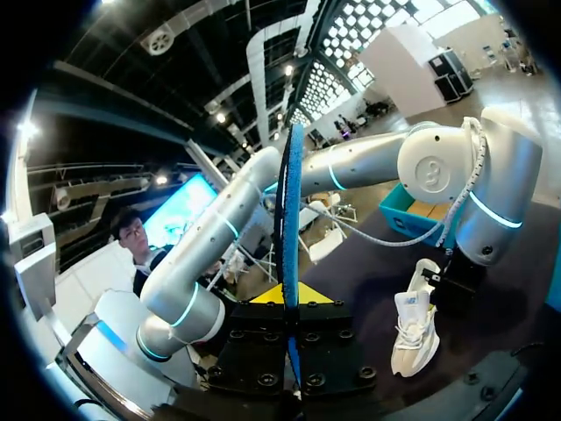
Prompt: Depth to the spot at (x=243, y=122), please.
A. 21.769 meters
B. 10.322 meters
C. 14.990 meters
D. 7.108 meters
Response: D

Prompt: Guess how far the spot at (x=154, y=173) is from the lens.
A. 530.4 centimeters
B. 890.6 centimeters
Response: A

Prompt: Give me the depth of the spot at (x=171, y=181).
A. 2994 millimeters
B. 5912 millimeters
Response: B

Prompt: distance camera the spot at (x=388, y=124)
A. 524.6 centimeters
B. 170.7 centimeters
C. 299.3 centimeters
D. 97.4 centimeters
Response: A

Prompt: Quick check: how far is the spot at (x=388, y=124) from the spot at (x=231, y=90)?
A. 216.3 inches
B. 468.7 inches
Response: A

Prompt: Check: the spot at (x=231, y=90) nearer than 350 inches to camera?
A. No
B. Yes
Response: B

